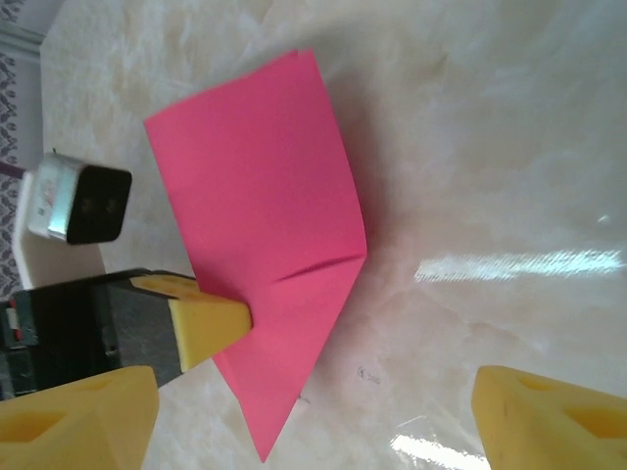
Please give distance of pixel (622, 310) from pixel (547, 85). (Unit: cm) 8.4 centimeters
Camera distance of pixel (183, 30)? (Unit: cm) 32.0 centimeters
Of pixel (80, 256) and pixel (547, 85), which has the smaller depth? pixel (547, 85)
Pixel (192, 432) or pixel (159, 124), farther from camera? pixel (192, 432)
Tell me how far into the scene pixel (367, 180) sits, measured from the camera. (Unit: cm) 19.6 centimeters
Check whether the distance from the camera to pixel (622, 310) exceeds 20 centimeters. nope
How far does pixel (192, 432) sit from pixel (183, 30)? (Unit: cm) 33.4 centimeters
